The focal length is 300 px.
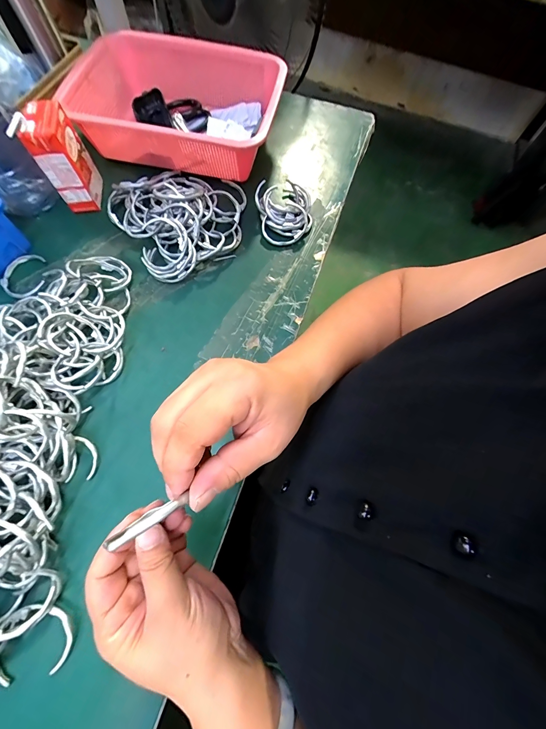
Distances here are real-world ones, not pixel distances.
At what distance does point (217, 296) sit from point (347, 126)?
41.1 centimetres

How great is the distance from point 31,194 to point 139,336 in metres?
0.287

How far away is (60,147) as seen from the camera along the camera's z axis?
364 mm

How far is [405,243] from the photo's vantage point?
4.791ft

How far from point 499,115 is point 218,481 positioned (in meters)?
2.239

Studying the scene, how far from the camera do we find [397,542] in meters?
0.157

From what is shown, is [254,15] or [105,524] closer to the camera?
[105,524]

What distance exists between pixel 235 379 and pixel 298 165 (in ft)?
1.553

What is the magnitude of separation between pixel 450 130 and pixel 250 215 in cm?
189.0

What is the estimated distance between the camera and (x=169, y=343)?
37.4 cm

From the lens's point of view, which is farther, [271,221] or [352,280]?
[352,280]

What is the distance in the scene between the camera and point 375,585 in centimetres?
15.9

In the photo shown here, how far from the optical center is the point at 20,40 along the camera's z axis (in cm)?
44.2

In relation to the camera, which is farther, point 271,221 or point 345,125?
point 345,125

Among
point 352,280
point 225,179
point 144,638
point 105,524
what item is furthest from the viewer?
point 352,280

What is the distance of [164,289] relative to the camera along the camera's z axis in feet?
1.320

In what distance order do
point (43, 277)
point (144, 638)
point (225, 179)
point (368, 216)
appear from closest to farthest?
point (144, 638), point (43, 277), point (225, 179), point (368, 216)

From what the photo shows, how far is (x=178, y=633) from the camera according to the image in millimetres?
173

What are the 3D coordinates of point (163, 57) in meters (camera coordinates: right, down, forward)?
(-0.177, -0.493, 0.482)

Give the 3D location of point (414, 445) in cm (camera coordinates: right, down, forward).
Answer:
(8.4, 4.8, 17.7)

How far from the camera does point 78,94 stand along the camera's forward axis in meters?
0.455

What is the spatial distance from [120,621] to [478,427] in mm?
235

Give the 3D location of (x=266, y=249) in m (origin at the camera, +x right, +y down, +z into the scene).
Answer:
(-0.009, -0.166, 0.432)
